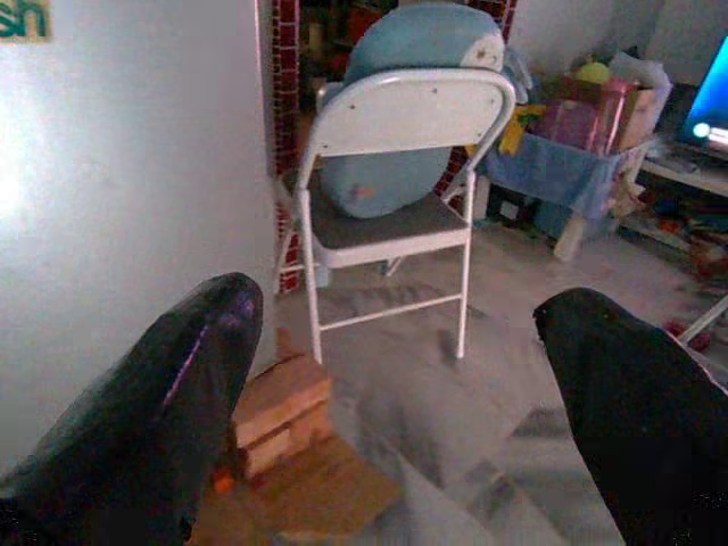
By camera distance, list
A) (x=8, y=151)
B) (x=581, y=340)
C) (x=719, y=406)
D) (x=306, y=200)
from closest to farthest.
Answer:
1. (x=719, y=406)
2. (x=581, y=340)
3. (x=8, y=151)
4. (x=306, y=200)

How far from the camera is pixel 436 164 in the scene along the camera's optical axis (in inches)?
38.42

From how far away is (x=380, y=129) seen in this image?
81.5 centimetres

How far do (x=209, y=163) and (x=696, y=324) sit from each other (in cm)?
122.0

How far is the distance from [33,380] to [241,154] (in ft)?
1.244

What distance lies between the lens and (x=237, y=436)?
798mm

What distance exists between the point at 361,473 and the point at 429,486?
13.9 cm

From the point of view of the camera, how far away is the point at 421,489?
91.1 centimetres

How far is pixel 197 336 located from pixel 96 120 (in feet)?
1.690

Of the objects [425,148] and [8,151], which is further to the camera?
[425,148]

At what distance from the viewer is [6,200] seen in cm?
45.7

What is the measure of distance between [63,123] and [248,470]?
65.6 centimetres

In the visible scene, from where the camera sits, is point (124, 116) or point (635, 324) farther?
point (124, 116)

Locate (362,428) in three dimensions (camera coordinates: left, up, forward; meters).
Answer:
(0.004, -0.350, 1.013)

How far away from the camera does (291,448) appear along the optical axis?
0.911 m

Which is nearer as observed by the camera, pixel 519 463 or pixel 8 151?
pixel 8 151

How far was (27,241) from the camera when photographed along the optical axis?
48.6 cm

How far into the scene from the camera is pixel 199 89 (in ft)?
1.812

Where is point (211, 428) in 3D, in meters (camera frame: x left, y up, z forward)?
(0.026, -0.027, 0.077)

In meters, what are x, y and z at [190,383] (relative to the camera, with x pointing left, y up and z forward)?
(0.026, -0.017, 0.068)

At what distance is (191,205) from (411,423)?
0.694 meters

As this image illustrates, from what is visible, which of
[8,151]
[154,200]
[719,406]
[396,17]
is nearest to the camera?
[719,406]

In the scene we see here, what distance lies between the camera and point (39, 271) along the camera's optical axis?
506mm
